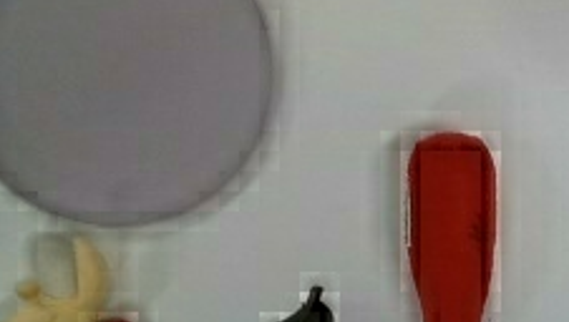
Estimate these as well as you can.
Operator: What's the range from the camera to the point at [139, 262]?
Robot: about 24.2 inches
Operator: Along the viewing direction, how far away is the point at [64, 56]?
Robot: about 22.9 inches
Operator: In this image, is the point at [441, 194] over 30 inches away from the camera?
Robot: no
Operator: Depth to the point at [268, 167], please.
Robot: about 23.8 inches
Operator: What's the camera's distance to the point at [6, 237]?
Robot: about 24.4 inches
Operator: How much distance separates the camera from the point at [3, 283]?
Robot: about 24.5 inches
Operator: Is the point at [21, 26] at less than 49 inches from the camera?
Robot: yes
